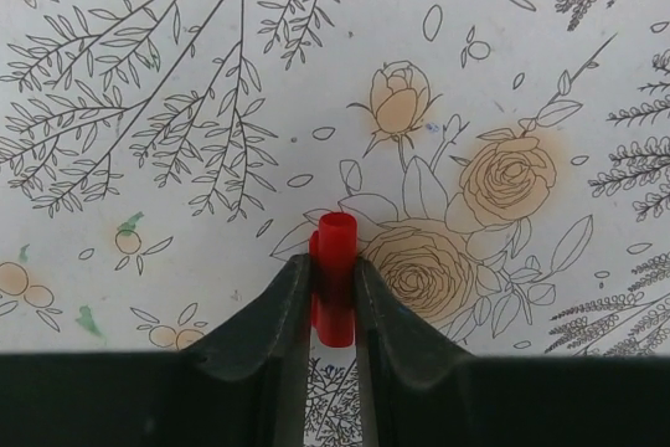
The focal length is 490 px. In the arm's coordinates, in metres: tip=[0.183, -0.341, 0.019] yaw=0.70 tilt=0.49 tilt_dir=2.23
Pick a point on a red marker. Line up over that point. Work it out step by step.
Red marker: at (335, 240)
Going straight down, the gripper lands at: (333, 269)
Offset right in the picture ≈ 0.001 m
Offset up in the picture ≈ 0.014 m
Picture right, in the arm's axes = (cos(yaw), sin(yaw)) = (cos(0.70), sin(0.70)) = (0.765, 0.644)
Picture up, in the arm's axes = (-sin(yaw), cos(yaw)) = (-0.644, 0.765)
Move = offset right × picture right + offset up × picture up = 0.001 × (0.765, 0.644) + 0.014 × (-0.644, 0.765) = (-0.008, 0.011) m
New position = tip + move = (0.183, -0.341) + (-0.008, 0.011) = (0.175, -0.330) m
Distance to move = √((-0.008)² + 0.011²) = 0.014 m
Already lined up (within 0.02 m)? 0.014 < 0.02, so yes
